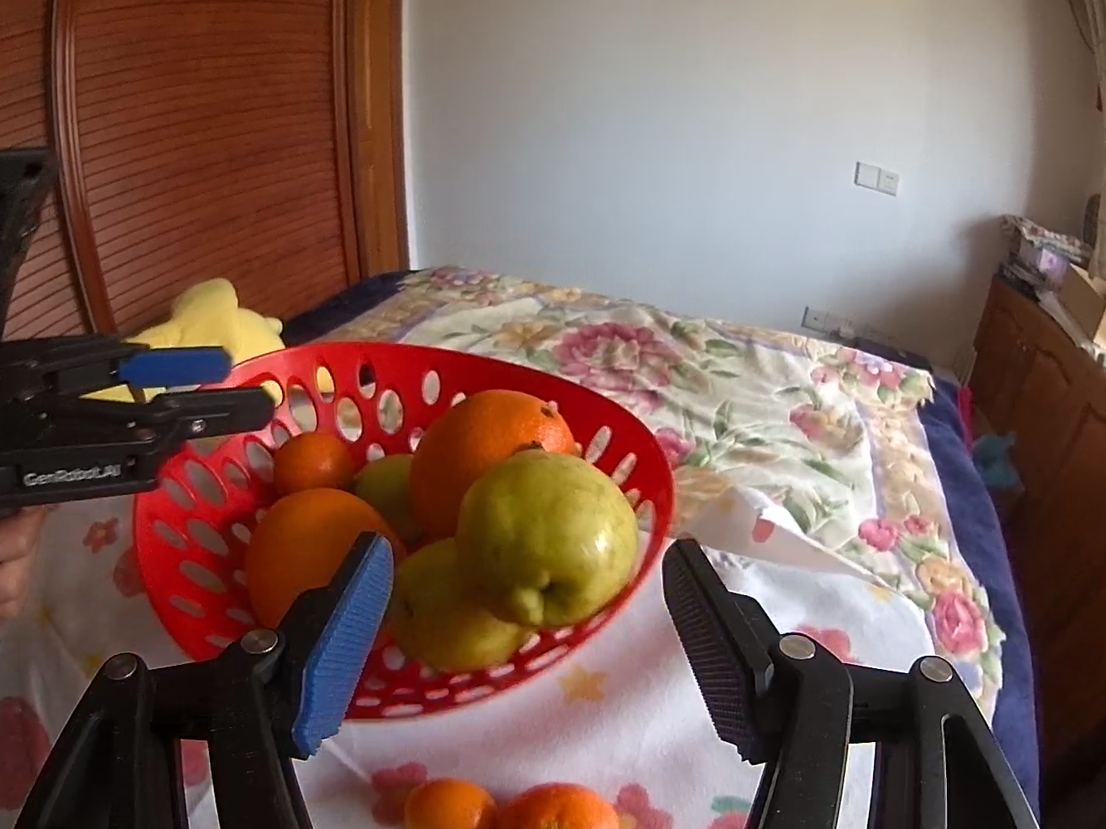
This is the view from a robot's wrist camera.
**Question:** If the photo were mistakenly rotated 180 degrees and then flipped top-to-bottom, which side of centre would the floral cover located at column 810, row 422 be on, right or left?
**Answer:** Left

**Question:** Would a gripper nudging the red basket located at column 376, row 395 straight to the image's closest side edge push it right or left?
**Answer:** Left

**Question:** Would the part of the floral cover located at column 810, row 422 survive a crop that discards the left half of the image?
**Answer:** Yes

